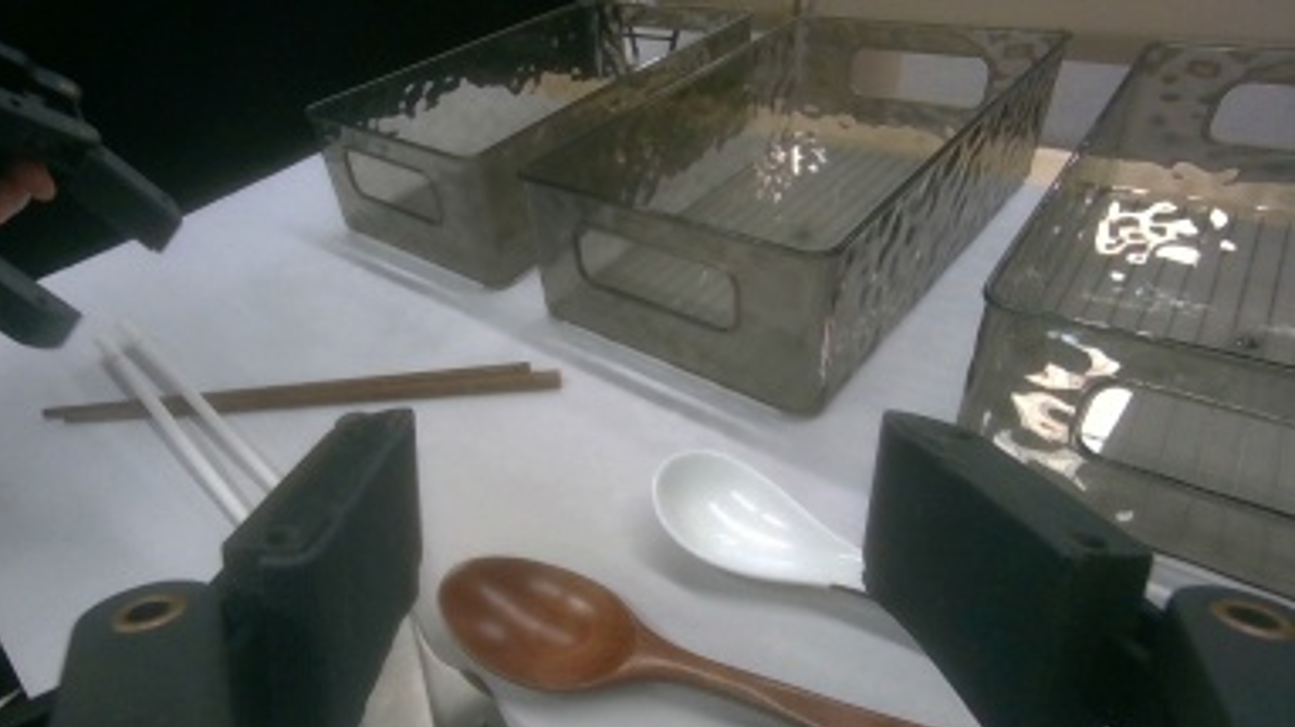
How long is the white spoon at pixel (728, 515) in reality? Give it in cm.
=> 6.9 cm
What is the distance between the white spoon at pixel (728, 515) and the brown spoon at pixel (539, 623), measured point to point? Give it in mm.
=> 75 mm
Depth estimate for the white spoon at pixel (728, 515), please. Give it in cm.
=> 25.1 cm
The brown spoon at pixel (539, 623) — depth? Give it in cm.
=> 22.2 cm
